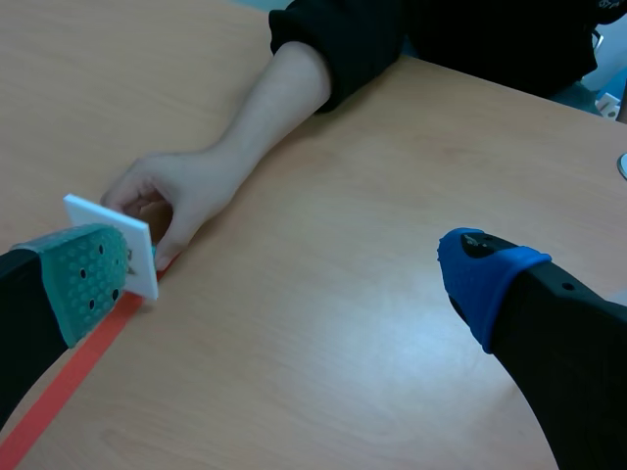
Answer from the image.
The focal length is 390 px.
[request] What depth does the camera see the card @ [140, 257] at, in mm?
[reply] 302 millimeters
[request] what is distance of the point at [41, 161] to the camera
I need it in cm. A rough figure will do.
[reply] 43 centimeters
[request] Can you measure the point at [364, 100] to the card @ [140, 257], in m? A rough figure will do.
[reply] 0.38 meters
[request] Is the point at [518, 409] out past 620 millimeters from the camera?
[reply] no
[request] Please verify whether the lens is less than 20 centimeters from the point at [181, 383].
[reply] no
